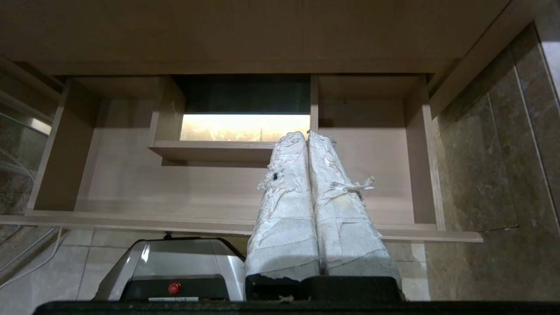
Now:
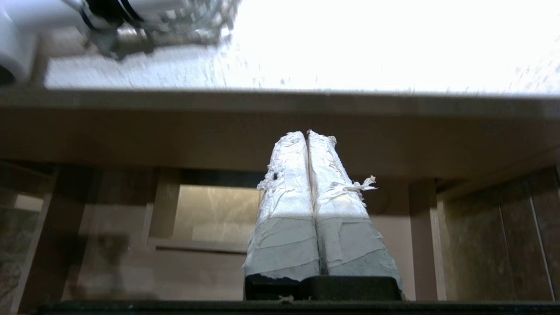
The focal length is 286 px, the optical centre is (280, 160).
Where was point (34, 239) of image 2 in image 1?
[48, 146]
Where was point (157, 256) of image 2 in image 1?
[163, 171]
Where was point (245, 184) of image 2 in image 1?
[246, 109]
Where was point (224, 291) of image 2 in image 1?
[227, 199]
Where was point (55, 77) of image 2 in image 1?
out of view
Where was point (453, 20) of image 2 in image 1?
out of view
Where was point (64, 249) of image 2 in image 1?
[75, 163]
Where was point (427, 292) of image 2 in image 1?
[422, 185]
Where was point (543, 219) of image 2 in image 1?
[525, 81]
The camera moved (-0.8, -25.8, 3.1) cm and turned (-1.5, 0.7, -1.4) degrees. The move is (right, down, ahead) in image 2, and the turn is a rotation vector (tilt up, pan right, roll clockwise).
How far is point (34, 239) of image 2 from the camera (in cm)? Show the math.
Same point in image 1: (48, 146)
Lens distortion: small
Corrected for the turn = (48, 146) rotated by (1.5, -0.7, 1.4) degrees = (42, 133)
Disparity in y = 133 - 239 = -106 px
Pixels from centre = 133 - 160 = -27 px
Depth = (focal length * move down - pixels from centre * move ahead) / disparity = (286 * (-25.8) - (-27) * 3.1) / (-106) = (-7378.8 - (-83.7)) / (-106) = -7295.1 / (-106) = 68.8 cm
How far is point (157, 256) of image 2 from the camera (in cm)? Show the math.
Same point in image 1: (163, 171)
Lens distortion: small
Corrected for the turn = (163, 171) rotated by (1.5, -0.7, 1.4) degrees = (159, 161)
Disparity in y = 161 - 256 = -95 px
Pixels from centre = 161 - 160 = 1 px
Depth = (focal length * move down - pixels from centre * move ahead) / disparity = (286 * (-25.8) - 1 * 3.1) / (-95) = (-7378.8 - 3.1) / (-95) = -7381.9 / (-95) = 77.7 cm
